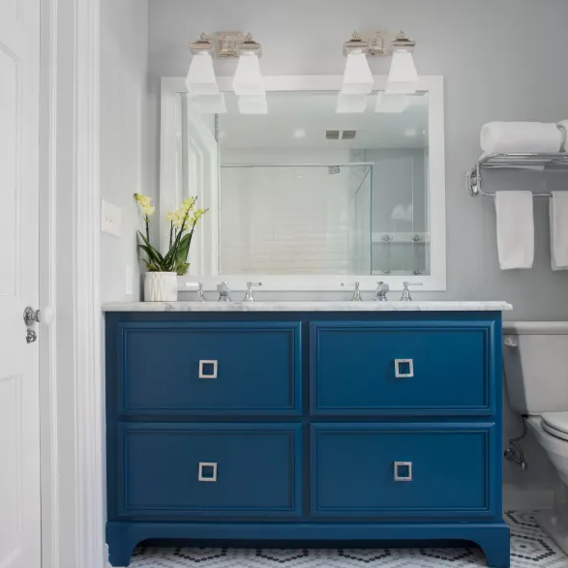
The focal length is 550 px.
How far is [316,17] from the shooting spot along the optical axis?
7.65ft

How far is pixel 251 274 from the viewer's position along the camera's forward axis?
2.32 meters

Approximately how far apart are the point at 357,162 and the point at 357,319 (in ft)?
2.64

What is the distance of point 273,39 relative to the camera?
2.33 meters

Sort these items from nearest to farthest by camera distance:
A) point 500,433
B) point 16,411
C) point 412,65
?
point 16,411 → point 500,433 → point 412,65

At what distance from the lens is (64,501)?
165 centimetres

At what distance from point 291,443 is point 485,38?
6.00 ft

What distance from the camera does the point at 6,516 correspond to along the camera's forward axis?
142 centimetres

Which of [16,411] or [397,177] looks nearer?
[16,411]

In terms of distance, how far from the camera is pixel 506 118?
232 centimetres

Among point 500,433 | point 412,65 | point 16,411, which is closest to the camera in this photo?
point 16,411

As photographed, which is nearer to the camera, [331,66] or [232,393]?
[232,393]

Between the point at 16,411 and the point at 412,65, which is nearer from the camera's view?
the point at 16,411

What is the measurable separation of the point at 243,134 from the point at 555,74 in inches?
52.7

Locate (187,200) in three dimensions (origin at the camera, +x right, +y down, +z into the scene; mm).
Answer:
(-383, -330, 2198)

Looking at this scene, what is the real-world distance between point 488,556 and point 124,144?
190cm

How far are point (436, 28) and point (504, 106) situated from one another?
1.43ft

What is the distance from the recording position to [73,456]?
5.40 ft

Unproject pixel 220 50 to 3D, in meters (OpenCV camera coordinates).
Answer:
(-0.27, -0.97, 2.30)

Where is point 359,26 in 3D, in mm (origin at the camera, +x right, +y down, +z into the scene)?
(317, -1082, 2326)

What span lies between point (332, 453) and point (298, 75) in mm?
1517

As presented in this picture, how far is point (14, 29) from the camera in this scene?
1.46 m

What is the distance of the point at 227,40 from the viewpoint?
90.1 inches
